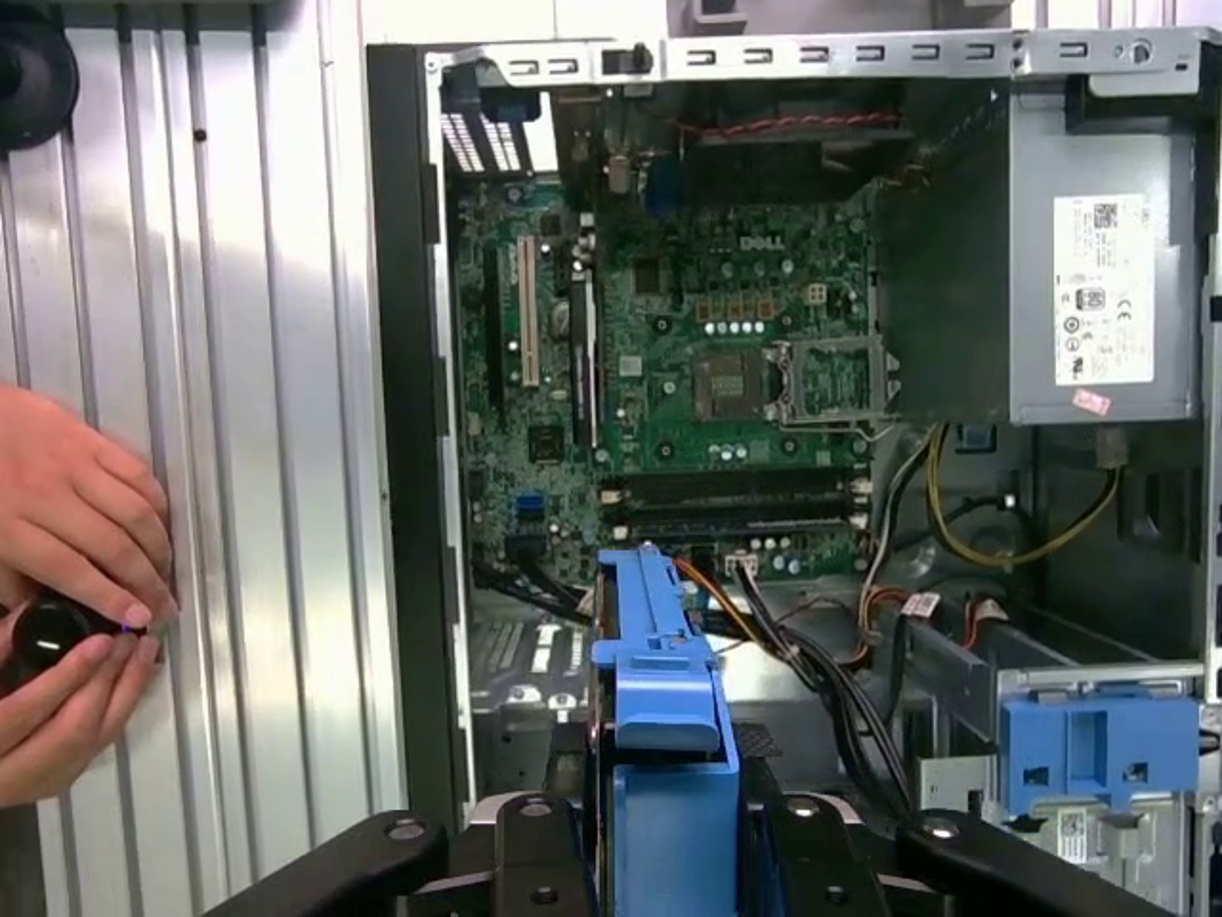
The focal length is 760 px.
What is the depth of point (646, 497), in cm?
45.1
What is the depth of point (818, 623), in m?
0.477
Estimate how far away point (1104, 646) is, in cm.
36.2
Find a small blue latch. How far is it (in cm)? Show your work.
Location: (1110, 746)
Edges: (1000, 755), (1197, 745)
Span in pixels = sqrt((1197 - 1000)**2 + (755 - 745)**2) = 197 px
Physical span ~ 8.3 cm
Depth = focal length * physical span / span in pixels = 760 * 8.3 / 197 = 32.0 cm
